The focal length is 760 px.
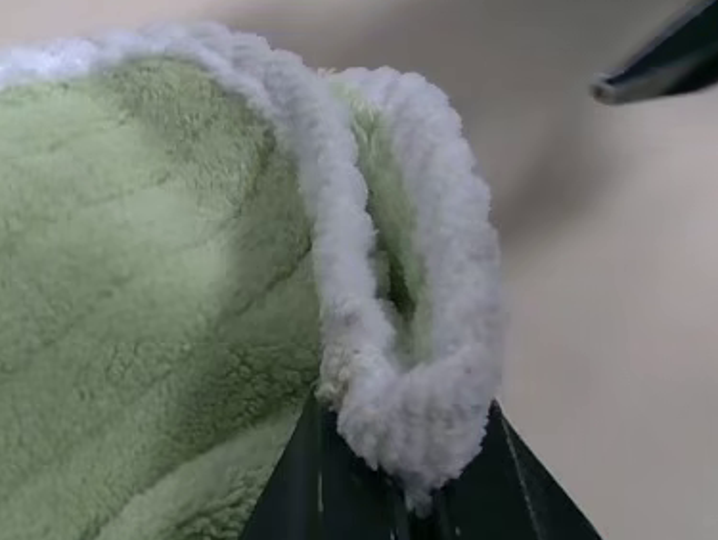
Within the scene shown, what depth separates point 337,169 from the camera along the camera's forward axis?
97 millimetres

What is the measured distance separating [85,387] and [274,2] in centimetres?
15.5

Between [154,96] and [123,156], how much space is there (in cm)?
1.2

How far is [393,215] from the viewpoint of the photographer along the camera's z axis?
0.294ft

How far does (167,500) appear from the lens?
8.6 cm

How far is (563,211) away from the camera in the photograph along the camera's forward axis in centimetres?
17.6

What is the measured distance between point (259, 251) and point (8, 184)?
0.042 meters

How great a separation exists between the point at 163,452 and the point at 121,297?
2.6 cm

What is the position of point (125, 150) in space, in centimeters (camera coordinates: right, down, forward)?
(-3.8, -2.0, 12.3)

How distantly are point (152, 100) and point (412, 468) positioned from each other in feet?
0.281

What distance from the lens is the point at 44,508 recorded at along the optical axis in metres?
0.091

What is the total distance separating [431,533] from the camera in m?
0.065

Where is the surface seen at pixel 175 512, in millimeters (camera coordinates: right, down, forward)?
(-21, 27, 83)

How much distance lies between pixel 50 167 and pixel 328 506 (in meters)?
0.082

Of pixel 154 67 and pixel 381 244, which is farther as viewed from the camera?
pixel 154 67

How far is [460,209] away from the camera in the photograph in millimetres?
83

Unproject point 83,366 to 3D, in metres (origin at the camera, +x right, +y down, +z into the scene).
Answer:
(-0.039, 0.014, 0.103)

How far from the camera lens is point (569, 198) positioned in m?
0.179

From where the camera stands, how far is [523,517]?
0.064 metres

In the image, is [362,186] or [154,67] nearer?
[362,186]
